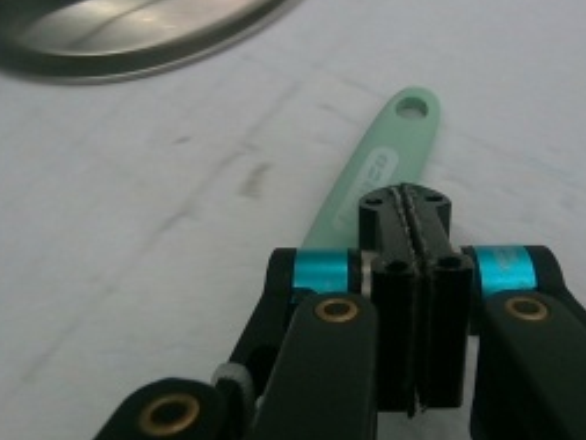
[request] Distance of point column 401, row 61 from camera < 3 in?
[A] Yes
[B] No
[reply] [B]
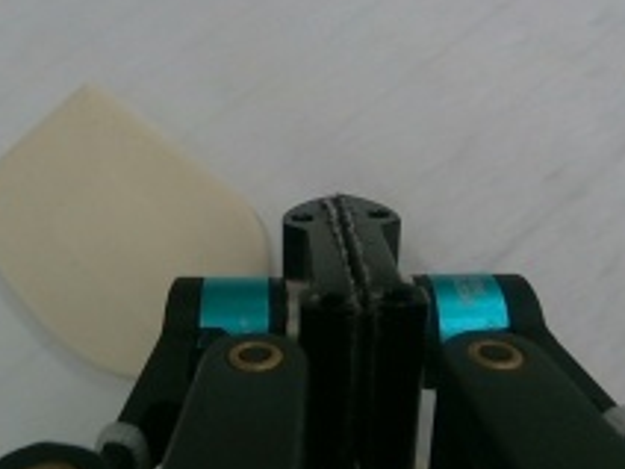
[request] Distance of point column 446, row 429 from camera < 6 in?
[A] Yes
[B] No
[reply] [A]
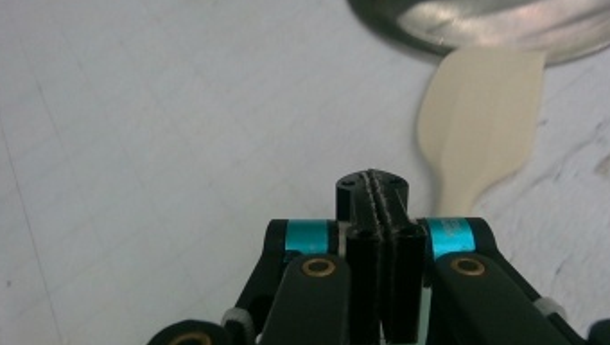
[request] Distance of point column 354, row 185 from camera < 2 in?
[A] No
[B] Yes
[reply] [A]
